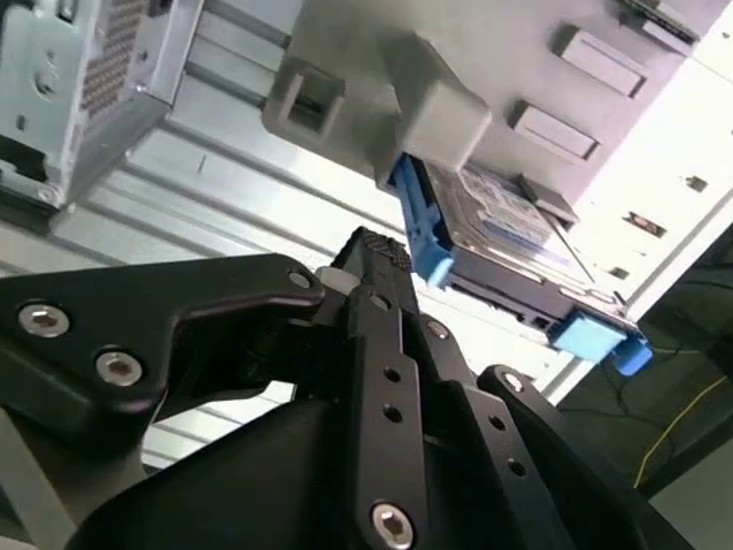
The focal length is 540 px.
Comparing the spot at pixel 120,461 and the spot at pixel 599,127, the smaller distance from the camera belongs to the spot at pixel 120,461.
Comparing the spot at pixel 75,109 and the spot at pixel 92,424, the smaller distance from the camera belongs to the spot at pixel 92,424.
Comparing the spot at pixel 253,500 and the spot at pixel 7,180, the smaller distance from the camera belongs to the spot at pixel 253,500.
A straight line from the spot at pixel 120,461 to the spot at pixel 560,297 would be 0.203 metres long.
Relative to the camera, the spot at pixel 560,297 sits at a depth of 0.235 metres.
